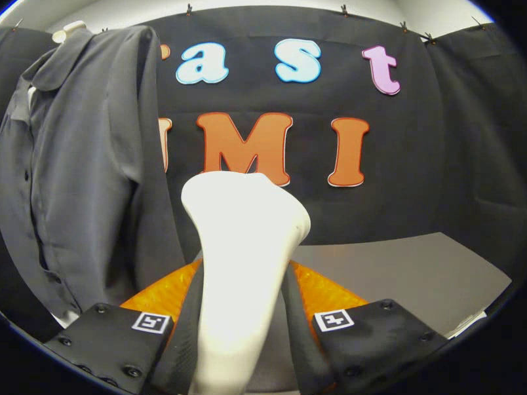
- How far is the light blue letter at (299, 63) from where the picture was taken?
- around 0.798 metres
